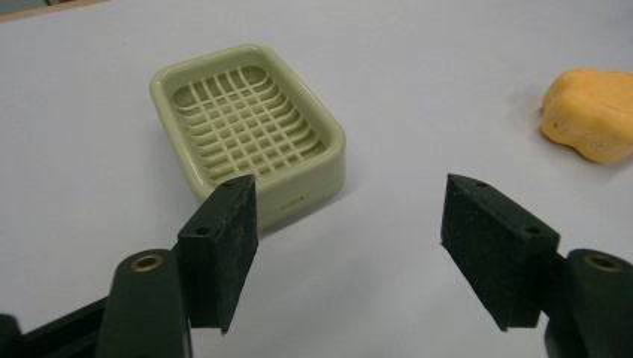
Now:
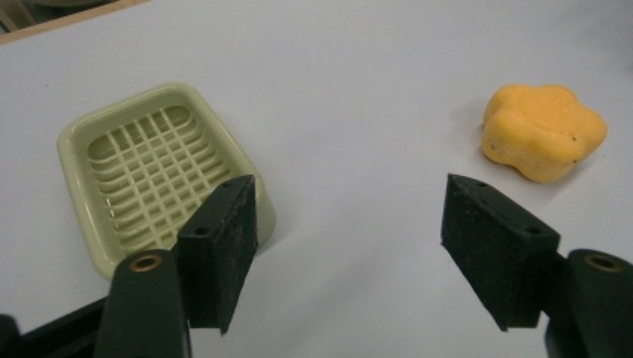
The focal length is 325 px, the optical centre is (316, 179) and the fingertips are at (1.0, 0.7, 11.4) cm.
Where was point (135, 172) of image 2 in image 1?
[216, 120]
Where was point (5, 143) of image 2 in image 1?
[89, 90]
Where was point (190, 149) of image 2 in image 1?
[266, 105]
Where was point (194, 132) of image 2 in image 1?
[270, 90]
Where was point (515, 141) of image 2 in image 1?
[580, 119]
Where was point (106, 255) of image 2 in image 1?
[202, 182]
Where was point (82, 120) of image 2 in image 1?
[171, 69]
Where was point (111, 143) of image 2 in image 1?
[192, 94]
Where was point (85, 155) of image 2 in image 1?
[172, 101]
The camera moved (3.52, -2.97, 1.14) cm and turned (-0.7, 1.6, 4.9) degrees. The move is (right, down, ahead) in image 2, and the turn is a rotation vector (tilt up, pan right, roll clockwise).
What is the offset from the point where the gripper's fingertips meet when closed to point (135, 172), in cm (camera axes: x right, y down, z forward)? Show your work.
In image 1: (216, 120)
Lens distortion: small
With the camera's turn undone = (216, 120) rotated by (0.7, -1.6, -4.9) degrees = (201, 125)
Disparity in x = 201 − 135 = 66 px
Pixels from centre = 201 − 316 = -115 px
Depth = (focal length × move right − pixels from centre × move ahead) ÷ disparity = (325 × 3.52 − (-115) × 1.14) ÷ 66 = (1144 − (-131.1)) ÷ 66 = 1275.1 ÷ 66 = 19.3 cm
Right of the camera = (x − centre x) × depth ÷ focal length = (135 − 316) × 19.3 ÷ 325 = -10.7 cm
Down from the camera = (y − centre y) × depth ÷ focal length = (172 − 179) × 19.3 ÷ 325 = -0.4 cm
Offset = (right, down, depth) − fingertips = (-10.7, -0.4, 19.3) − (1.0, 0.7, 11.4) = (-11.7, -1.1, 7.9) cm
If I closed now, would that point be between the fingertips? no
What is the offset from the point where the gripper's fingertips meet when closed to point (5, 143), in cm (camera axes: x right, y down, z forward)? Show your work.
In image 1: (89, 90)
Lens distortion: small
With the camera's turn undone = (89, 90) rotated by (0.7, -1.6, -4.9) degrees = (67, 104)
Disparity in x = 67 − 5 = 62 px
Pixels from centre = 67 − 316 = -249 px
Depth = (focal length × move right − pixels from centre × move ahead) ÷ disparity = (325 × 3.52 − (-249) × 1.14) ÷ 62 = (1144 − (-283.86)) ÷ 62 = 1427.86 ÷ 62 = 23.0 cm
Right of the camera ≈ -22.3 cm
Down from the camera ≈ -2.5 cm
Offset = (right, down, depth) − fingertips = (-22.3, -2.5, 23.0) − (1.0, 0.7, 11.4) = (-23.3, -3.2, 11.6) cm
If I closed now, would that point be between the fingertips? no
